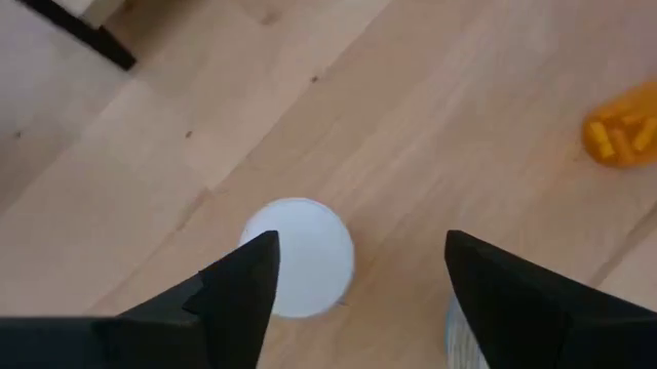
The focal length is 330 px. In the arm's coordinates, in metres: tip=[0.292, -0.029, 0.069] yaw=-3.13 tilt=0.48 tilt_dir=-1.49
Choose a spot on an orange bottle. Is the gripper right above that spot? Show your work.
Orange bottle: at (619, 132)
Spot straight below the gripper: (359, 244)
Error right in the image ≈ 0.142 m
Error up in the image ≈ 0.056 m
Image right, in the arm's axes = (cos(yaw), sin(yaw)) = (cos(-3.13), sin(-3.13)) = (-1.000, -0.012)
Image up, in the arm's axes = (-sin(yaw), cos(yaw)) = (0.012, -1.000)
Move = error right × image right + error up × image up = 0.142 × (-1.000, -0.012) + 0.056 × (0.012, -1.000) = (-0.141, -0.058) m
Goal = tip + move = (0.292, -0.029) + (-0.141, -0.058) = (0.151, -0.087) m
Distance to move = √((-0.141)² + (-0.058)²) = 0.152 m
Lined up (within 0.02 m)? 0.152 ≥ 0.02, so no
